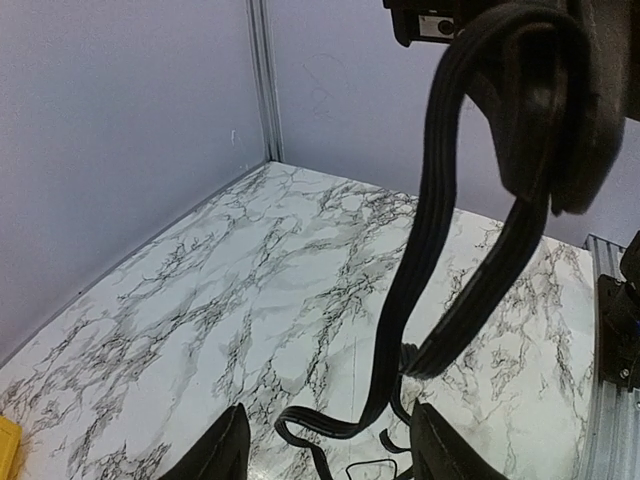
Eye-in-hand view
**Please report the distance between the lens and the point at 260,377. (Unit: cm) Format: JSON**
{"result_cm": 34.9}

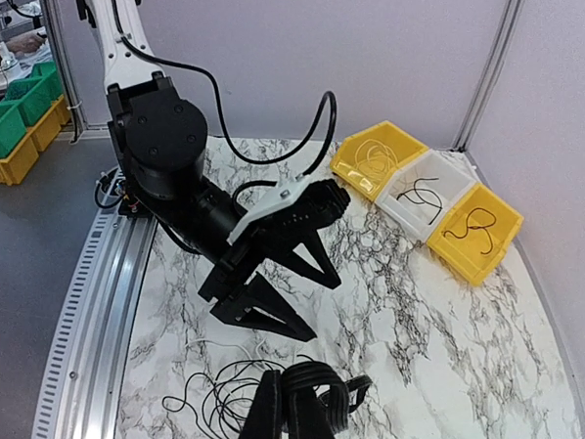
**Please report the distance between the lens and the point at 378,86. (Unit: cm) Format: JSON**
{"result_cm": 74.1}

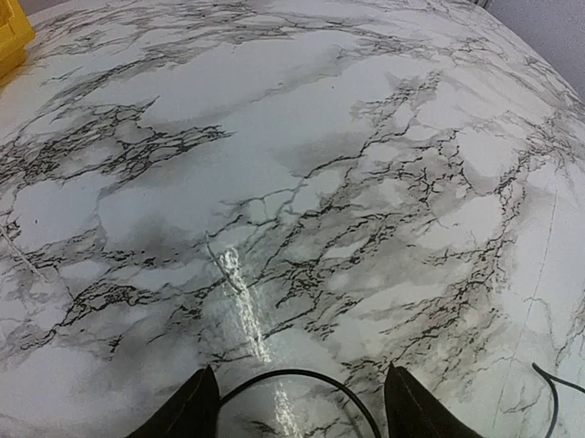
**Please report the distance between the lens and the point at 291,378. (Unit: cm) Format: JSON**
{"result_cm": 10.3}

